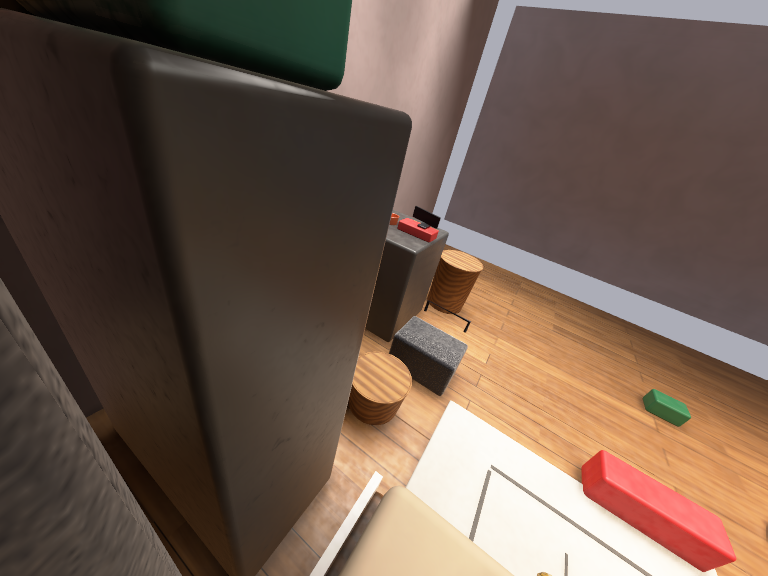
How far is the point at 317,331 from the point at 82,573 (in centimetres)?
37.2

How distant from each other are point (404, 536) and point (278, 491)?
34.5 cm

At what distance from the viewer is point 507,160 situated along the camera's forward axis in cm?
399.2

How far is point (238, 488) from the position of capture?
545 mm

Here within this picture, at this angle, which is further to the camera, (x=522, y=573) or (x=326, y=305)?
(x=522, y=573)

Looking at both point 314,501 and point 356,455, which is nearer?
point 314,501

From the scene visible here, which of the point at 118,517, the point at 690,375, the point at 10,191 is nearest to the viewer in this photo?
the point at 118,517

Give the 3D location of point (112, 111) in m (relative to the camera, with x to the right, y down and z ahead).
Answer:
(-0.194, -0.126, 0.200)

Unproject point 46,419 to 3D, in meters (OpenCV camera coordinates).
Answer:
(-0.164, 0.064, 0.136)

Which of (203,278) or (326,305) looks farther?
(326,305)

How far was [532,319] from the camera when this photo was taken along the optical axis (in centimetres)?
264.7

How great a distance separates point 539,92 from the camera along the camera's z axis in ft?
11.63

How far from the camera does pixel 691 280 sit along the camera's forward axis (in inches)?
135.11

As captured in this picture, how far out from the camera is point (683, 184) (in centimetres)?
317.7

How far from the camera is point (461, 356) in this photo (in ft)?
5.39

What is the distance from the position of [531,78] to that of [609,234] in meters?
2.24

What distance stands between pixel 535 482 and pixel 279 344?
4.983ft

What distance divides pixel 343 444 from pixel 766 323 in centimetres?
499.4

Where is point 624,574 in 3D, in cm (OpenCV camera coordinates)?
(95.5, 113.8, 111.1)

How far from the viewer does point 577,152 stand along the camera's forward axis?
3.56 m

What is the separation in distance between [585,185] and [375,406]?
13.120 feet

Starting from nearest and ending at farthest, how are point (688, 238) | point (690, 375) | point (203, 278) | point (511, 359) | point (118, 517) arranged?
1. point (118, 517)
2. point (203, 278)
3. point (511, 359)
4. point (690, 375)
5. point (688, 238)

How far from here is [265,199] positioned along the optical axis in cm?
30.4
